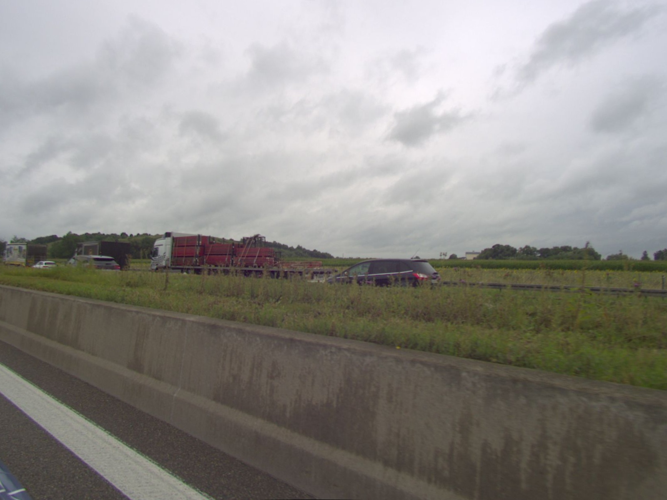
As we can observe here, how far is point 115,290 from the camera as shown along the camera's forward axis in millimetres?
7177

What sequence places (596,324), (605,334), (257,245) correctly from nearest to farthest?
(605,334), (596,324), (257,245)

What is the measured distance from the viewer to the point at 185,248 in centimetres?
2860

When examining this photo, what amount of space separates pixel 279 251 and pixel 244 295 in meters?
17.3

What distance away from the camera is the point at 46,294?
6.16m

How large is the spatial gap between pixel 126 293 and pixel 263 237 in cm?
1839

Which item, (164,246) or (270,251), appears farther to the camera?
(164,246)

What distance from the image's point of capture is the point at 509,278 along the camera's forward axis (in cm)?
369

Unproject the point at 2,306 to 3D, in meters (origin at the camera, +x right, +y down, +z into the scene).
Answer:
(-6.12, 1.02, 7.38)

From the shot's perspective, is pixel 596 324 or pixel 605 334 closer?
pixel 605 334

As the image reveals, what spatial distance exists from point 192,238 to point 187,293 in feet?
75.2

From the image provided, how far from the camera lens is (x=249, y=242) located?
1010 inches

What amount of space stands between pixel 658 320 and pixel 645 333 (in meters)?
0.46

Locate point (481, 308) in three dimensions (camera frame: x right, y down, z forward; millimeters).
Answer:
(1377, 532, 3970)

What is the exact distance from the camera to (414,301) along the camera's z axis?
197 inches

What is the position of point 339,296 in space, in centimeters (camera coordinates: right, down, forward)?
(7, 62, 574)

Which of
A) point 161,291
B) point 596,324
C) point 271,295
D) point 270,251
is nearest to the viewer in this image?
point 596,324

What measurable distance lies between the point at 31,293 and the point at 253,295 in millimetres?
3634

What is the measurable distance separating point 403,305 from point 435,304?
21.1 inches

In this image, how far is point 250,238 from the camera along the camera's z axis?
85.1ft

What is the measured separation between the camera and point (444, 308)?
428cm

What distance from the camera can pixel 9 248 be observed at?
61127mm

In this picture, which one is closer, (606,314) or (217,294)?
(606,314)
